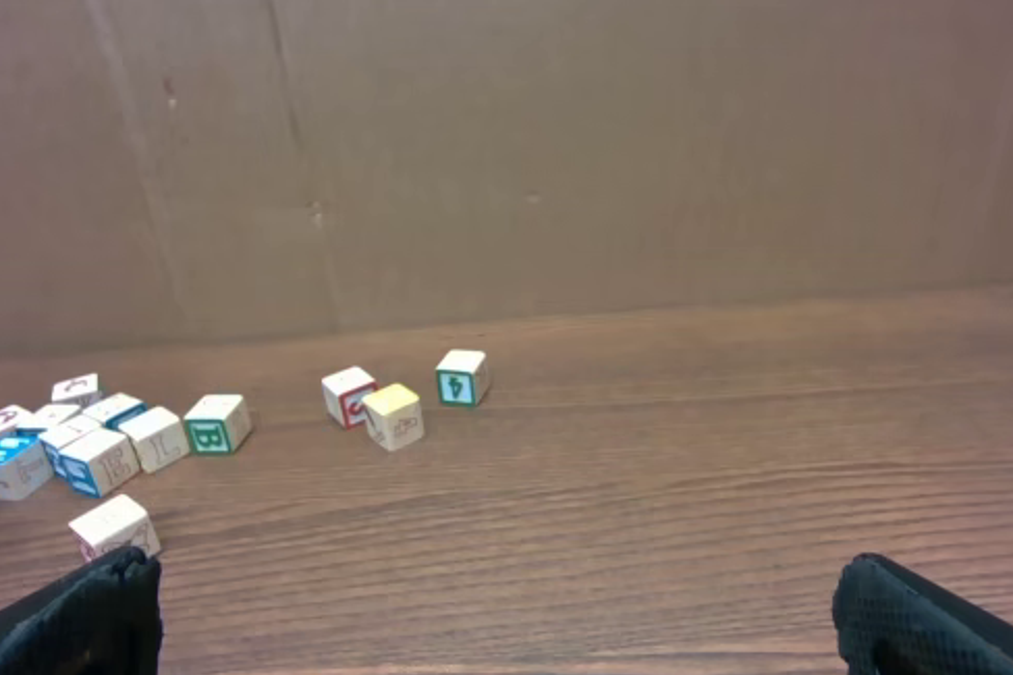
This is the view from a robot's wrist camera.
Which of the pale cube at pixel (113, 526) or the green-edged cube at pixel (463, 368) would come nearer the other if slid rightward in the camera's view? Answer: The pale cube.
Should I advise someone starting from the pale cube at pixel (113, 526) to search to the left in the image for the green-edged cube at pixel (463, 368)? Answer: No.
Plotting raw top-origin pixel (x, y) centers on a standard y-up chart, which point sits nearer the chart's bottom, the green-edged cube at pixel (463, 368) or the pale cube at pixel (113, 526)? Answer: The green-edged cube.
